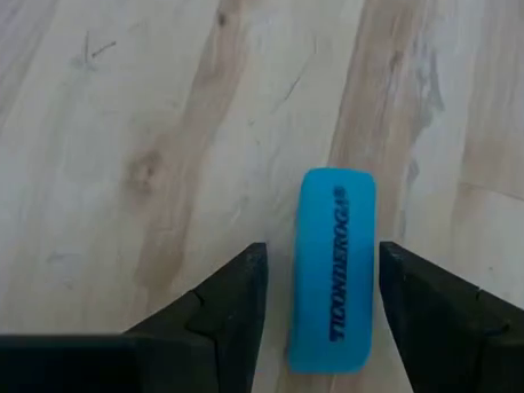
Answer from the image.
Euclidean distance to the eraser at column 336, row 203 from fingertips = 17 millimetres
